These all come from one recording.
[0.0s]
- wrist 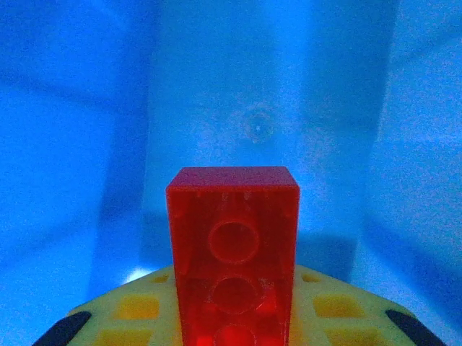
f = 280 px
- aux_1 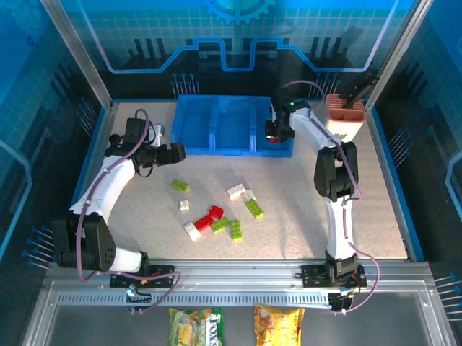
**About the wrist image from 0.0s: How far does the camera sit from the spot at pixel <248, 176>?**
7.0 cm.

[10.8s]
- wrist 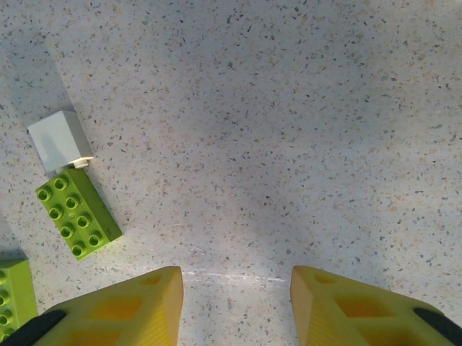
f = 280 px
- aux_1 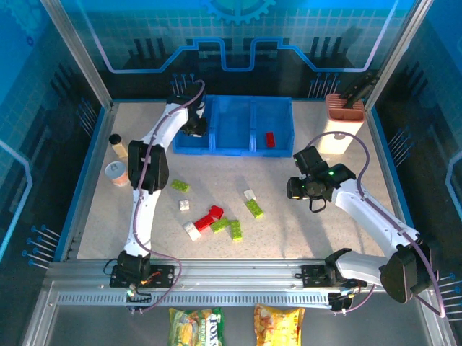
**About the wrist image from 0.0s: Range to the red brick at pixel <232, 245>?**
6.4 cm.

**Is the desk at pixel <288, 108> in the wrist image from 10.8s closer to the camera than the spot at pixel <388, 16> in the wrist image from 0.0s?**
No.

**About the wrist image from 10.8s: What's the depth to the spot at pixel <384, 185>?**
20.0 cm.

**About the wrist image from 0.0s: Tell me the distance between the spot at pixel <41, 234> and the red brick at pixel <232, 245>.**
7.1 cm.

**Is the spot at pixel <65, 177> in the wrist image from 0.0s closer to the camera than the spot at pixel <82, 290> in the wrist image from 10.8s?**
Yes.

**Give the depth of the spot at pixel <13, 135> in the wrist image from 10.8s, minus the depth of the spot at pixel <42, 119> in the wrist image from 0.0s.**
14.0 cm.

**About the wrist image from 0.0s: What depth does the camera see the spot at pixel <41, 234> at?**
9.4 cm.

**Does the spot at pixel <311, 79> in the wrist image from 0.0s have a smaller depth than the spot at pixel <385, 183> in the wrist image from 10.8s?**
Yes.

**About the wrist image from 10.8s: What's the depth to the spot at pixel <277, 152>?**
20.6 cm.

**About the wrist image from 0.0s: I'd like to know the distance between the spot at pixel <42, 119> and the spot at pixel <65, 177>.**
2.3 cm.

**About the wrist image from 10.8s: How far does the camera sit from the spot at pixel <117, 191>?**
22.3 cm.

